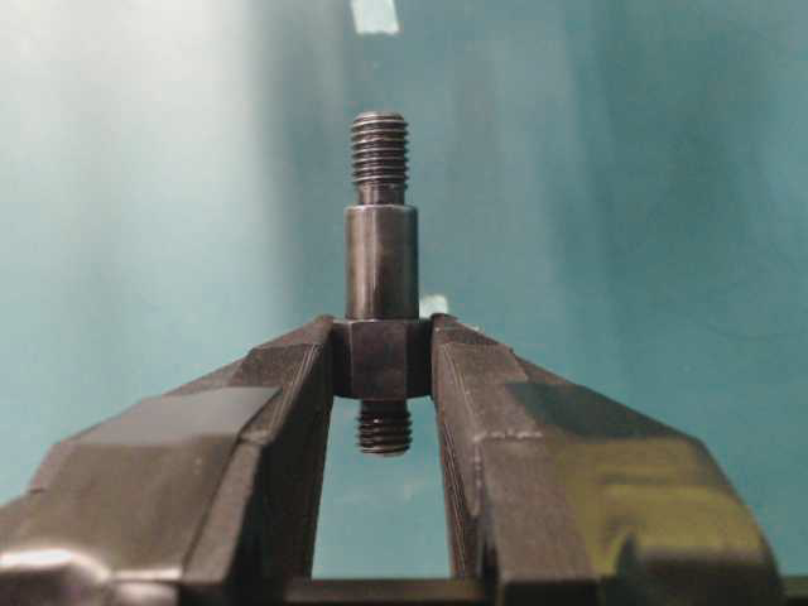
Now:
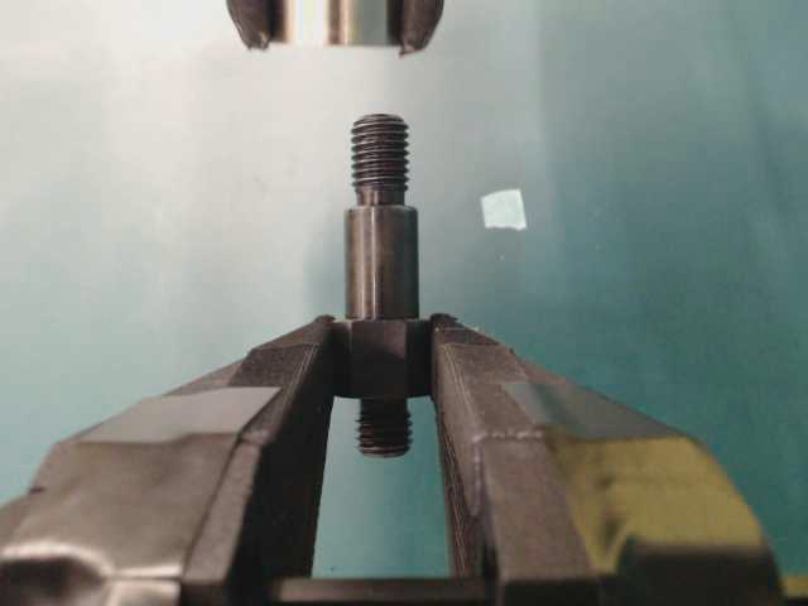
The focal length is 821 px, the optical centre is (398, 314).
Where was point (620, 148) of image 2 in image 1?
out of view
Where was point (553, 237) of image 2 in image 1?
[425, 41]
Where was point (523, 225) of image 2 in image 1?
[394, 29]
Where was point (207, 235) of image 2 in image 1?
[76, 62]
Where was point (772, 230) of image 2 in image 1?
[637, 18]
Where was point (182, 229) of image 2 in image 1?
[49, 57]
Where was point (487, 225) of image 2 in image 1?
[359, 32]
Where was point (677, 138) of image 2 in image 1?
out of view
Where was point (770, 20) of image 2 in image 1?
out of view
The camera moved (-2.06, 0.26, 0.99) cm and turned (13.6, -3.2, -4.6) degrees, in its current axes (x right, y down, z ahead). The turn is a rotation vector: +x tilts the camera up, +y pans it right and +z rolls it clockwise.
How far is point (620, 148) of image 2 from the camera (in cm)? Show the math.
Match in image 1: out of view, so can't triangulate
Depth ≈ 25.5 cm
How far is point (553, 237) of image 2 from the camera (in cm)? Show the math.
Match in image 1: (425, 41)
Lens distortion: small
With the camera's turn undone = (425, 41) rotated by (-13.6, 3.2, 4.6) degrees = (482, 249)
Shift in x = 482 − 553 = -71 px
Pixels from centre = 482 − 398 = 84 px
Depth = (focal length × move right − pixels from centre × move ahead) ÷ shift = (821 × (-2.06) − 84 × 0.99) ÷ (-71) = (-1691.26 − 83.16) ÷ (-71) = -1774.42 ÷ (-71) = 25.0 cm
